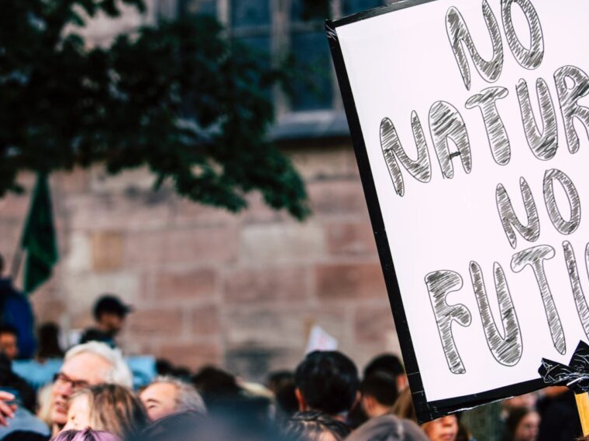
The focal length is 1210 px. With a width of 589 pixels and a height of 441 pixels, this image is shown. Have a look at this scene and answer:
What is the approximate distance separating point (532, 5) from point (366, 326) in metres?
8.73

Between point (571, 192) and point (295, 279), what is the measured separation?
908cm

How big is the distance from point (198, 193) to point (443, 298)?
529 centimetres

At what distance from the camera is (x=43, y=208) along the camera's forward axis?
1043cm

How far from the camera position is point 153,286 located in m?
12.9

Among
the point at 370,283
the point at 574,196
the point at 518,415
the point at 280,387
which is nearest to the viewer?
the point at 574,196

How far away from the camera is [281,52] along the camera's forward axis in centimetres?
1069

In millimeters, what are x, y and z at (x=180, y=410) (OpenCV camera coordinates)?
(-434, 723, 4639)

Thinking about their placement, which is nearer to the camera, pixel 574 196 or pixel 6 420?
pixel 574 196

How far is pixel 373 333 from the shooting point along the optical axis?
39.3 ft

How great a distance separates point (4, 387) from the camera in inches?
216

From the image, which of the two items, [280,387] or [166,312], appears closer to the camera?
[280,387]

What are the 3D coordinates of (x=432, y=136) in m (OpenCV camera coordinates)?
(0.40, -0.25, 3.51)

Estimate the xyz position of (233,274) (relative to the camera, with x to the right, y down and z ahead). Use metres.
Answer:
(-0.63, 0.56, 12.61)

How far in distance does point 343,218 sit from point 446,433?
25.4 feet

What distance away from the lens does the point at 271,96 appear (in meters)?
12.9

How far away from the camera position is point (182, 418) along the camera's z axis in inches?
62.0

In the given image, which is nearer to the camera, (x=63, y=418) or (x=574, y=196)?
(x=574, y=196)

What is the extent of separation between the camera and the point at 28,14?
8384 millimetres

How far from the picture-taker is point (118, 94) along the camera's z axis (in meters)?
8.91

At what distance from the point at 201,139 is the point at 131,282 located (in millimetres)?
4419

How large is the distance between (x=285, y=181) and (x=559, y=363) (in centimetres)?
563

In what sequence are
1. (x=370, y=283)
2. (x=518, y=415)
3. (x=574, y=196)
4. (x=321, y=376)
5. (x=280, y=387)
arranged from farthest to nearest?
1. (x=370, y=283)
2. (x=518, y=415)
3. (x=280, y=387)
4. (x=321, y=376)
5. (x=574, y=196)
